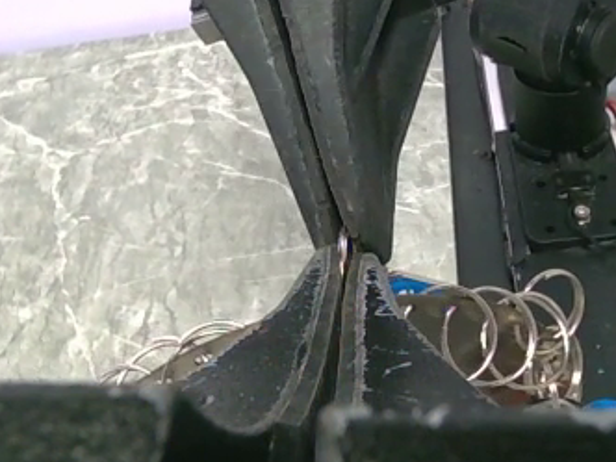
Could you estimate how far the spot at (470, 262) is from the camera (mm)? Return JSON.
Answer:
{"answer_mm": 457}
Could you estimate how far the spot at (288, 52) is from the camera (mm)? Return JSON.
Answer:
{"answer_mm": 147}
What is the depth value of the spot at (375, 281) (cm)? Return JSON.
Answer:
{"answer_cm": 12}
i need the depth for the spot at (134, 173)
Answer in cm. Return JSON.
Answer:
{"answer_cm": 59}
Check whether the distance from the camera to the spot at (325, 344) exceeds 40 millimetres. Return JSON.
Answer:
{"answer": true}
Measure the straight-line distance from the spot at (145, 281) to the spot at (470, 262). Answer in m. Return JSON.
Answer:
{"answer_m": 0.22}
